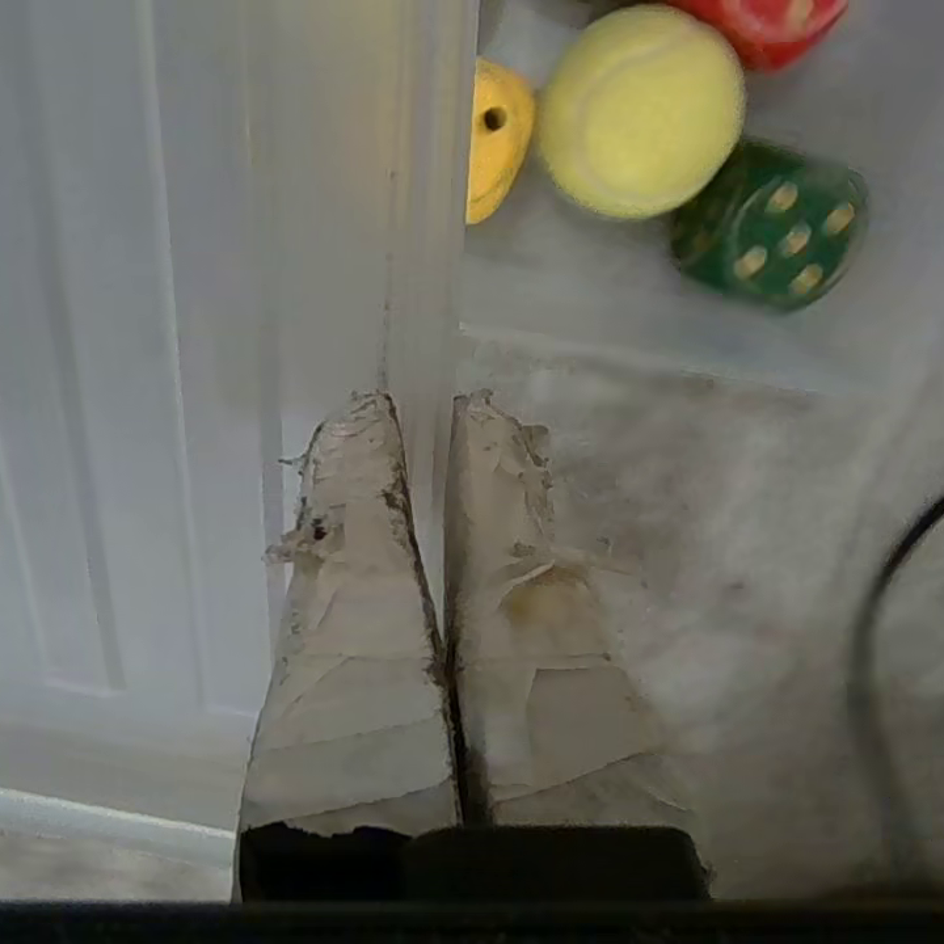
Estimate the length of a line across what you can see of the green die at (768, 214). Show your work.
Real size ≈ 5.5 cm
Opposite edges: (743, 300), (788, 149)
Size in the image = sqrt((788 - 743)^2 + (300 - 149)^2) = 158 px
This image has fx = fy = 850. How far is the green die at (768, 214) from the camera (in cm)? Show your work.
Distance from the camera = focal length * real size / size in the image = 850 * 5.5 / 158 = 29.6 cm
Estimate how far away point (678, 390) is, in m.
0.370
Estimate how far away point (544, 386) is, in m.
0.369
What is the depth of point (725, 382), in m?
0.368
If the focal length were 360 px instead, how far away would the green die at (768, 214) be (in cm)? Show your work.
Distance from the camera = focal length * real size / size in the image = 360 * 5.5 / 158 = 12.5 cm
